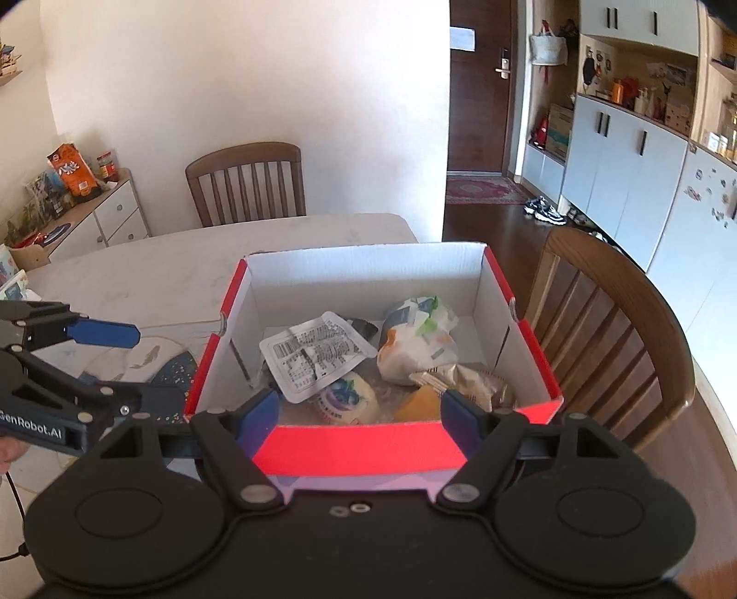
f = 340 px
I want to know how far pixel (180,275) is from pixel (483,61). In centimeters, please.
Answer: 296
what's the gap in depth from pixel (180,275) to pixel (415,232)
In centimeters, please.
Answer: 90
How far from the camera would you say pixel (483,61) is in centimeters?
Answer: 219
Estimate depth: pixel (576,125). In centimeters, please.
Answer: 176
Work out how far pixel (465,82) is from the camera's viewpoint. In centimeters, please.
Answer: 233
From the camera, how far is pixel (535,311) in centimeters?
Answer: 71
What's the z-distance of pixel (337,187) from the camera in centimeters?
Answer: 129
